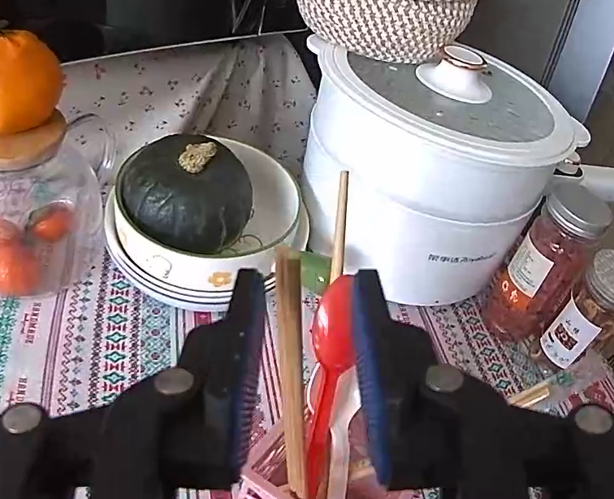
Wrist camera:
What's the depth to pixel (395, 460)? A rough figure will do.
7 centimeters
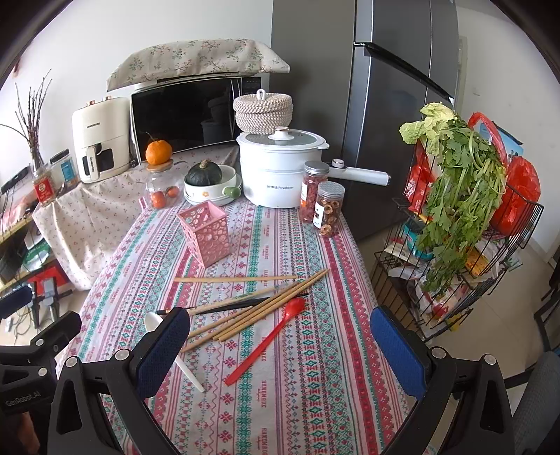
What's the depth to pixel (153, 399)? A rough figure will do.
20 centimeters
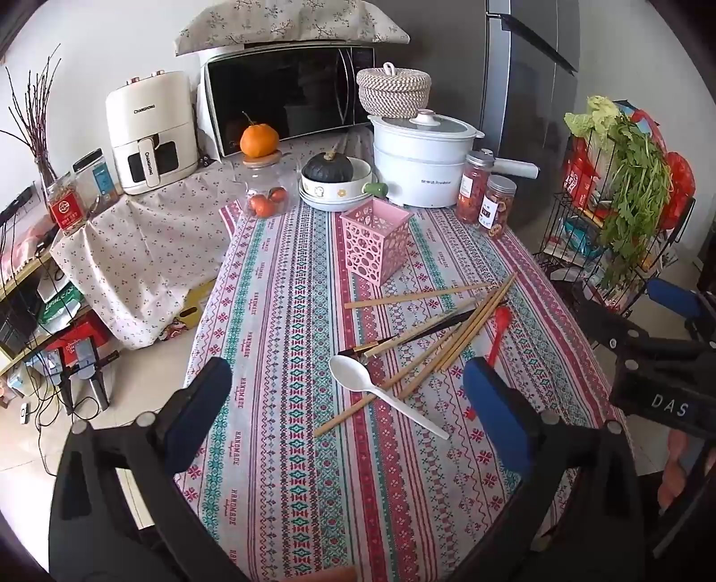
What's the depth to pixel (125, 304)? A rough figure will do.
54 centimeters
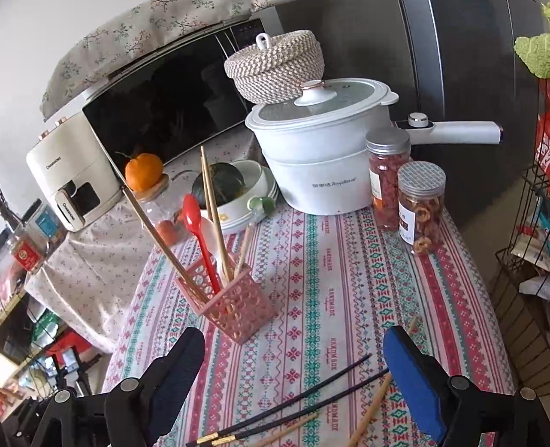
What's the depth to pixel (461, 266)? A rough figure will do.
28 centimeters
